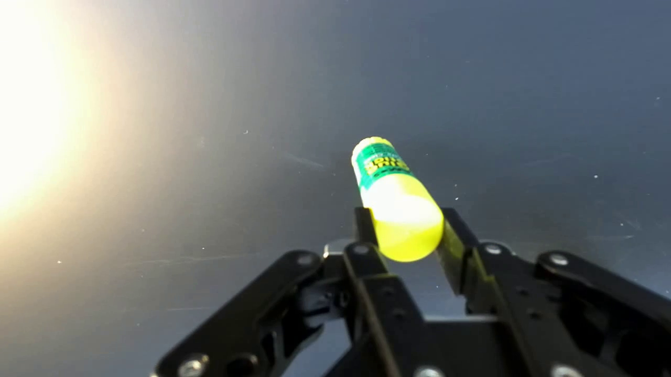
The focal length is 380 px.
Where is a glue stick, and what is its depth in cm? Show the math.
Position in the image: (399, 202)
Edge pixels: (368, 207), (424, 187)
Size in the image = sqrt((424 - 368)**2 + (207 - 187)**2) = 59 px
Real size ~ 2.7 cm
Distance = focal length * real size / size in the image = 380 * 2.7 / 59 = 17.4 cm
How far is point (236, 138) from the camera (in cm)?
32.2
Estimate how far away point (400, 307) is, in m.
0.091
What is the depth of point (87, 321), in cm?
39.6
